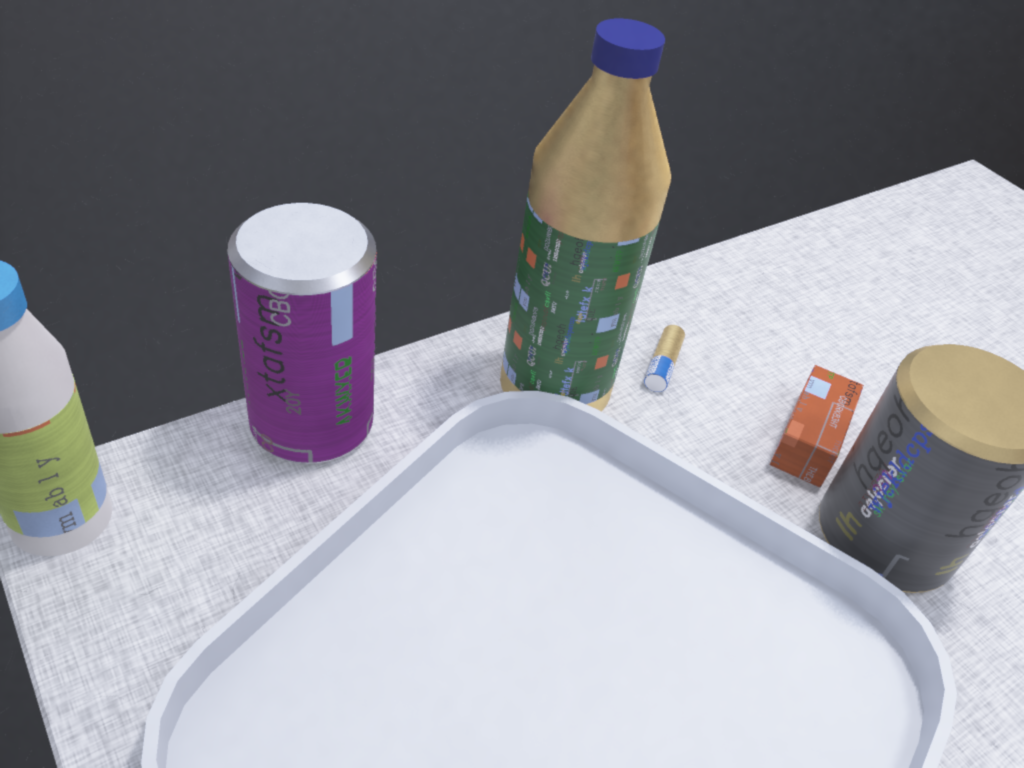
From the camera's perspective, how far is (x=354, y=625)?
412 millimetres

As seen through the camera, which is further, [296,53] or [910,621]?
[296,53]

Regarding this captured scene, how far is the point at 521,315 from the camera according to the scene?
0.484 meters

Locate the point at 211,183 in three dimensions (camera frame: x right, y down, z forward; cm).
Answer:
(-74.6, -49.8, 226.8)

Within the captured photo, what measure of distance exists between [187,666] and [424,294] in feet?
5.664

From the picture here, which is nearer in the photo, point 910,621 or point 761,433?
point 910,621

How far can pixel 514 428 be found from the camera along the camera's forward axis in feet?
1.669

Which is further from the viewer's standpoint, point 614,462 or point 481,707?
point 614,462

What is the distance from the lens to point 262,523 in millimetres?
449

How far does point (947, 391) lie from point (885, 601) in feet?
0.348

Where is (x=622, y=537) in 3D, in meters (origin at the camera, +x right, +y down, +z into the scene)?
(0.056, 0.078, 0.465)

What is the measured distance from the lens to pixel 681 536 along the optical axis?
1.540 feet

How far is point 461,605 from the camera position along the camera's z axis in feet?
1.397

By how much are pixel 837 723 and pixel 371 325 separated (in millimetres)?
280

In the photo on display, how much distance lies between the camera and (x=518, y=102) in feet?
9.013

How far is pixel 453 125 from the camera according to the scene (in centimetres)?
260.6

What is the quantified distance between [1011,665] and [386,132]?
7.646ft

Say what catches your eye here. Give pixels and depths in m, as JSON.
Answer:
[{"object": "can", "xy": [930, 467], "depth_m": 0.405}, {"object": "bottle", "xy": [589, 225], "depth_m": 0.424}]
